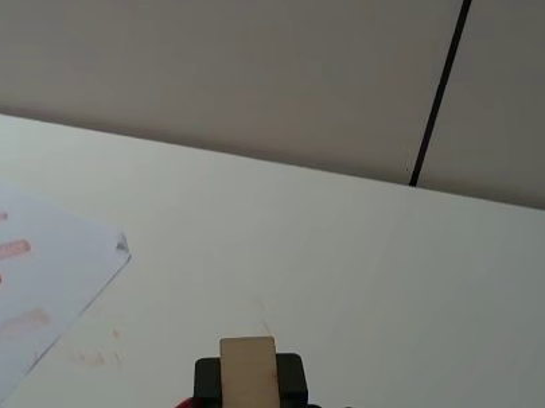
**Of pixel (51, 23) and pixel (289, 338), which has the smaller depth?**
Pixel (289, 338)

